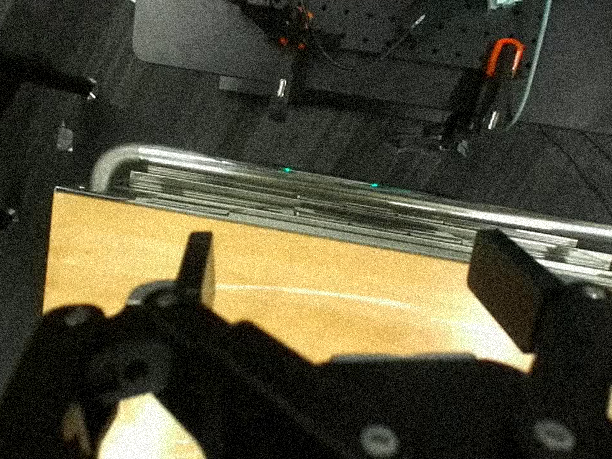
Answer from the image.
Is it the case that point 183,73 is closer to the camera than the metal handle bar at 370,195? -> No
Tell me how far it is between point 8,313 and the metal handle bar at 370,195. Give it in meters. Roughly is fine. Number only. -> 1.41
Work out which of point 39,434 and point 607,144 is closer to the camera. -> point 39,434
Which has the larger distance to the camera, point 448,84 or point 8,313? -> point 8,313
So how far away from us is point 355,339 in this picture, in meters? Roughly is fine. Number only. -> 0.50
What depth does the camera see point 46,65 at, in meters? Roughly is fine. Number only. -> 1.02
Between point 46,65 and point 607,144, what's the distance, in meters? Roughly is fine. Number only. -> 1.45
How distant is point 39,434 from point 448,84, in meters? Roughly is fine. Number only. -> 0.51
